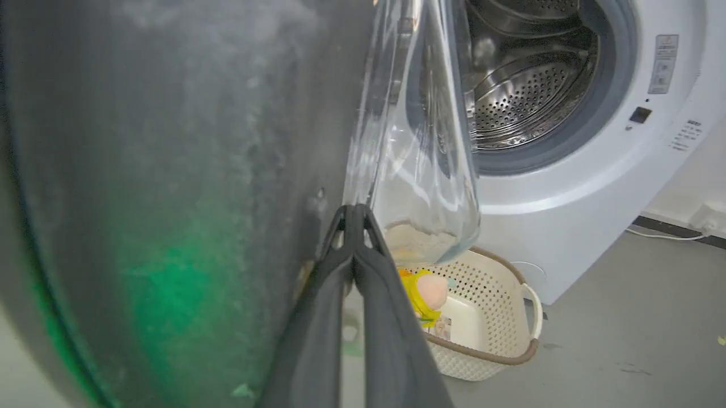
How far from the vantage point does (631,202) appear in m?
0.457

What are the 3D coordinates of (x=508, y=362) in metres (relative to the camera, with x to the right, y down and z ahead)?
(0.228, 0.254, 0.411)

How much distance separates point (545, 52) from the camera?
676 millimetres

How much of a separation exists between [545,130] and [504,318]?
1.221 ft

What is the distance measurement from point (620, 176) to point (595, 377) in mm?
435

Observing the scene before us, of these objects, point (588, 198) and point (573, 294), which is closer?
point (588, 198)

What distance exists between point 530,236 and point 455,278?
188mm

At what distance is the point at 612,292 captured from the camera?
74.2cm

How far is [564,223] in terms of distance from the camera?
0.515 m

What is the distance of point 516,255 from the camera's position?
590mm

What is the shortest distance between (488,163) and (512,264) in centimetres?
24.8

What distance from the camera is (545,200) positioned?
0.515 meters

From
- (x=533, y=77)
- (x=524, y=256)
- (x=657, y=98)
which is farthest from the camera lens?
(x=533, y=77)

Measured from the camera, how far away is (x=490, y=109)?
78.0 cm

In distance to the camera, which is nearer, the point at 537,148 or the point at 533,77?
the point at 537,148

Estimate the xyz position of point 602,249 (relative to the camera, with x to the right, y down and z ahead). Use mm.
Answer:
(476, 103, 521)

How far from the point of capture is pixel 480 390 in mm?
513

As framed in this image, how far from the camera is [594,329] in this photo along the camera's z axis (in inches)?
25.32

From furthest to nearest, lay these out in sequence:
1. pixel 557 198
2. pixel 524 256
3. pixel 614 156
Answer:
pixel 524 256 → pixel 557 198 → pixel 614 156

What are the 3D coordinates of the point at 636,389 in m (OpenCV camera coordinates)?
(0.587, 0.409, 0.537)

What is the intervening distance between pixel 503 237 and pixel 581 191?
0.536 ft

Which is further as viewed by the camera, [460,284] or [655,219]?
[655,219]

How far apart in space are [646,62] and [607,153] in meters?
0.143
